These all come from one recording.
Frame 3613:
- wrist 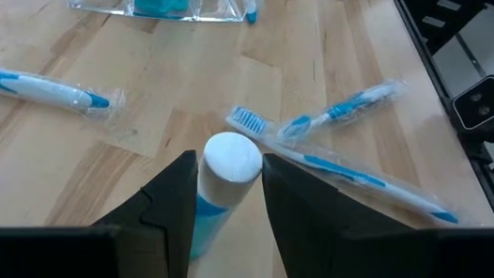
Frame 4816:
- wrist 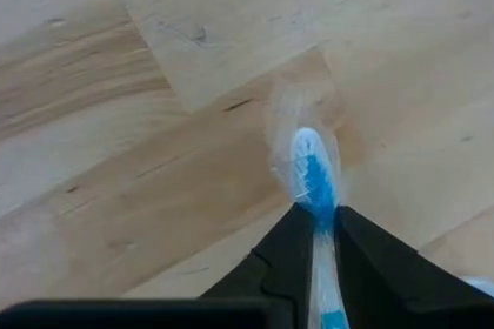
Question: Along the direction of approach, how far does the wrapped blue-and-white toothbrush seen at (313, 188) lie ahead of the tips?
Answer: Roughly 25 mm

